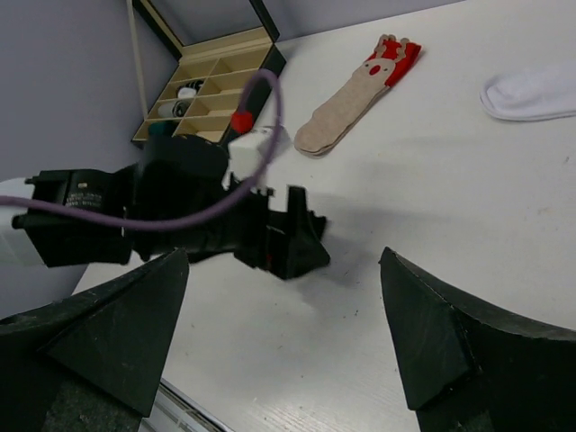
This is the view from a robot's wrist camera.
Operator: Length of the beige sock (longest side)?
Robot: 0.238 m
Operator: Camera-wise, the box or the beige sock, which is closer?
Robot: the beige sock
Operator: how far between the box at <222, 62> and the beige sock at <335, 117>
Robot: 0.377 m
